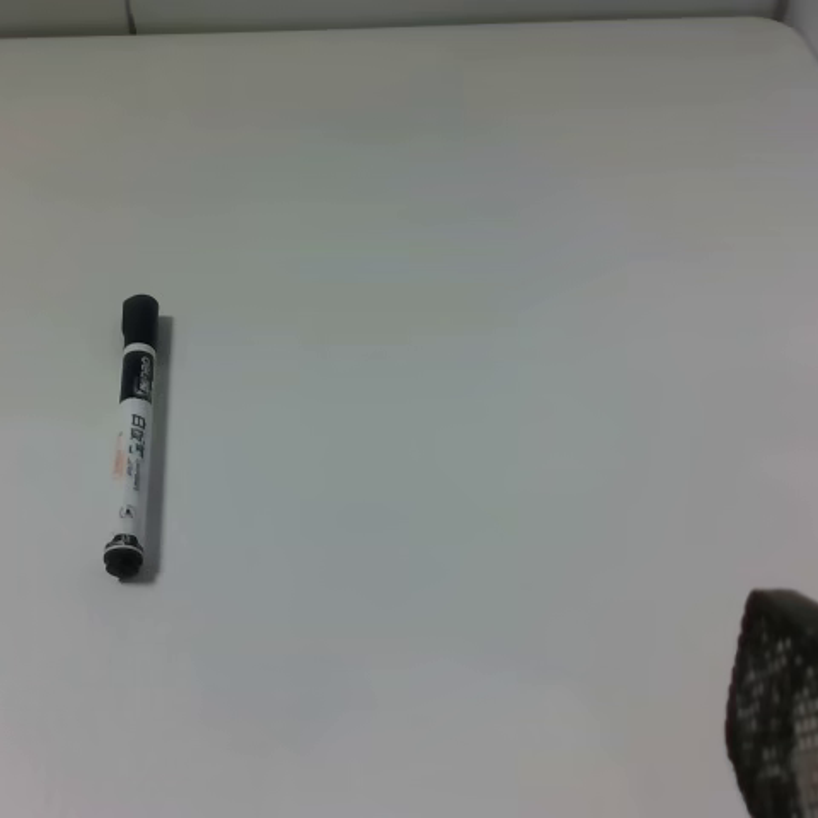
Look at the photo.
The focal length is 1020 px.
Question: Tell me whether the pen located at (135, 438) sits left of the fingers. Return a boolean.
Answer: true

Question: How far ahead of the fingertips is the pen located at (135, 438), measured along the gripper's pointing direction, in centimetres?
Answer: Roughly 29.5 cm ahead of the tips.

